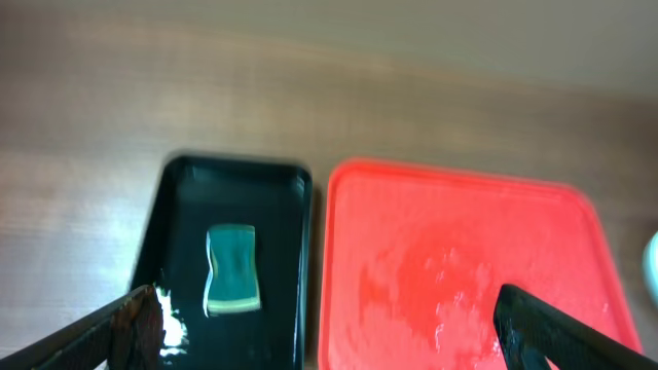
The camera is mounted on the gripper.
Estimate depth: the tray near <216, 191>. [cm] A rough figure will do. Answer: 44 cm
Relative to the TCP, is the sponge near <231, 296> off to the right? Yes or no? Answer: No
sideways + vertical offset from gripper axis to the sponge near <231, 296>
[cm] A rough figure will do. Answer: Left by 11 cm / down by 20 cm
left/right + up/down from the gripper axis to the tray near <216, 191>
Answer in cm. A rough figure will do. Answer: Left by 15 cm / down by 13 cm
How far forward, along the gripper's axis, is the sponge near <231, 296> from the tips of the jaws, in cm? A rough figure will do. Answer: 20 cm
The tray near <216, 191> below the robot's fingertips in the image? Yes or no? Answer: No
